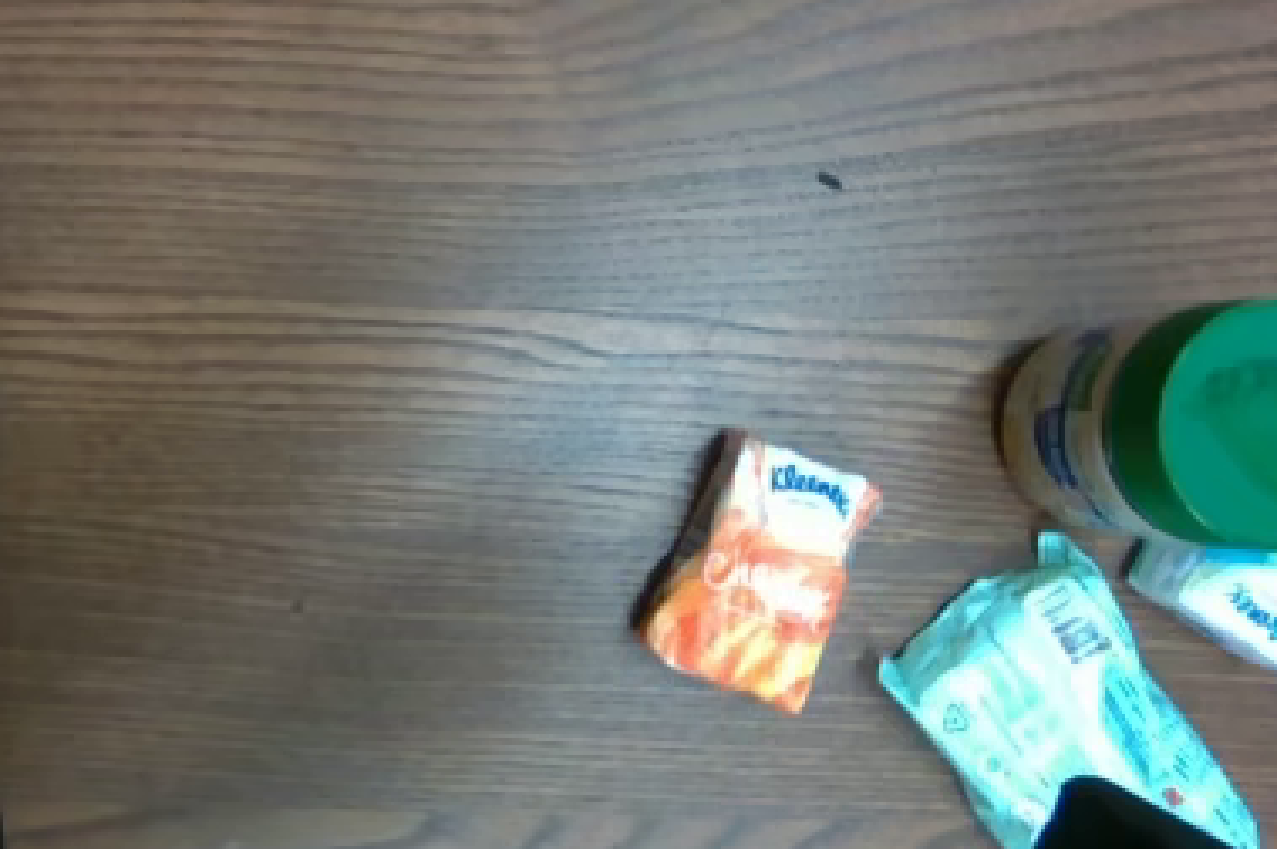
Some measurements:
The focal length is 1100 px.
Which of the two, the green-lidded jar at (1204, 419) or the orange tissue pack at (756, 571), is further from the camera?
the orange tissue pack
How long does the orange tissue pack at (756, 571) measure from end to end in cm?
around 7.2 centimetres
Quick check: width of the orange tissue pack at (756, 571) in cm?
around 5.0 centimetres
